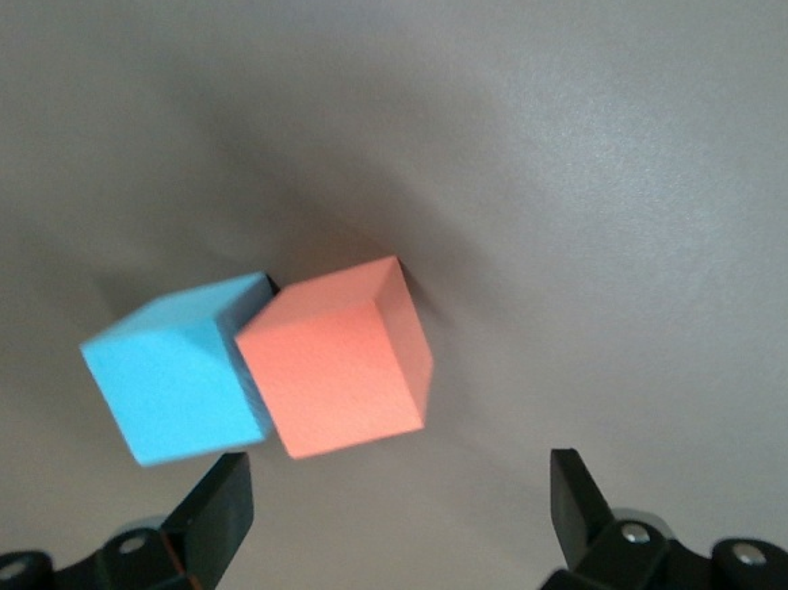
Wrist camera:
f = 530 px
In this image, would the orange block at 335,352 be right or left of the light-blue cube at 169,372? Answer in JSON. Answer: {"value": "right"}
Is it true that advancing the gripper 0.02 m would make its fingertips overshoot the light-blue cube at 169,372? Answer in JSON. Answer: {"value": false}
